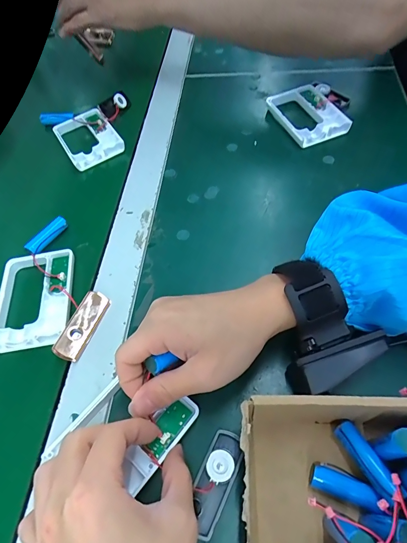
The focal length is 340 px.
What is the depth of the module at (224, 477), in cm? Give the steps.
Endpoints: (238, 438), (198, 537)
Physical size ≈ 7.2 cm
Size in the image = sqrt((238 - 198)^2 + (537 - 438)^2) = 107 px
Depth = focal length * physical size / size in the image = 340 * 7.2 / 107 = 22.9 cm
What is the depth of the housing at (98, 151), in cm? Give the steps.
Endpoints: (64, 151), (113, 127)
Physical size ≈ 7.1 cm
Size in the image = sqrt((113 - 64)^2 + (151 - 127)^2) = 55 px
Depth = focal length * physical size / size in the image = 340 * 7.1 / 55 = 43.9 cm
